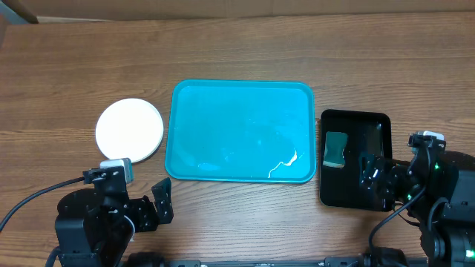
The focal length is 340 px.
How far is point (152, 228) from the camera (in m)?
0.56
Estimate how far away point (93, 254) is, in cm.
42.6
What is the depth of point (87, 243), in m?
0.42
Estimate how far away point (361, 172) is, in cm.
64.0
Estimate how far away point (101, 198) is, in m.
0.44
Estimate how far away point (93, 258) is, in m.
0.43
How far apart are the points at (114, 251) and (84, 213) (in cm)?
9.3
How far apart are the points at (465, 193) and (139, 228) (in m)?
0.49
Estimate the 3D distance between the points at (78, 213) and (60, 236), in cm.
3.5
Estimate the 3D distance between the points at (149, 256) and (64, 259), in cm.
28.9
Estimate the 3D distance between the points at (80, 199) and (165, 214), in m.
0.16
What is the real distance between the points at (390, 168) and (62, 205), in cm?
50.1
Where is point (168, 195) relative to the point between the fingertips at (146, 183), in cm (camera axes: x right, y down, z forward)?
4.8, 1.6, -3.7
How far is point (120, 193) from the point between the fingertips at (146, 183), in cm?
8.3
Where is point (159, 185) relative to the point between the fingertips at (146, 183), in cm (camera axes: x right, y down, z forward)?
4.2, -0.9, -7.9
